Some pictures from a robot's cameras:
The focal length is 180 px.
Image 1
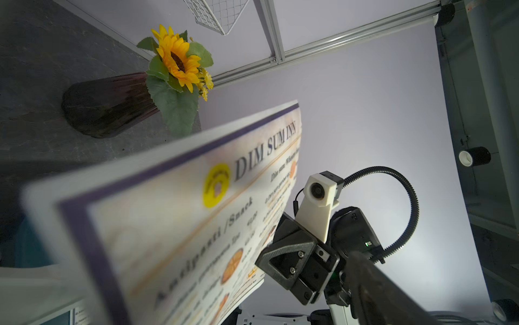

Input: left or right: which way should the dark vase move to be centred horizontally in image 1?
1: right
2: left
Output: 1
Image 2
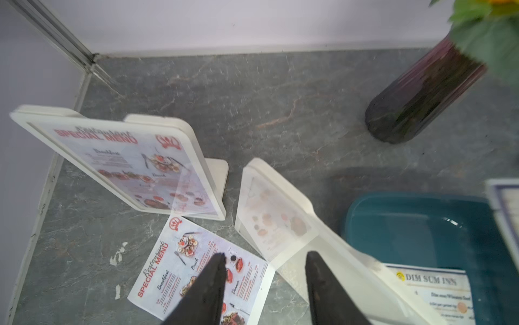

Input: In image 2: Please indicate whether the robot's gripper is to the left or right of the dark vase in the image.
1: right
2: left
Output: 2
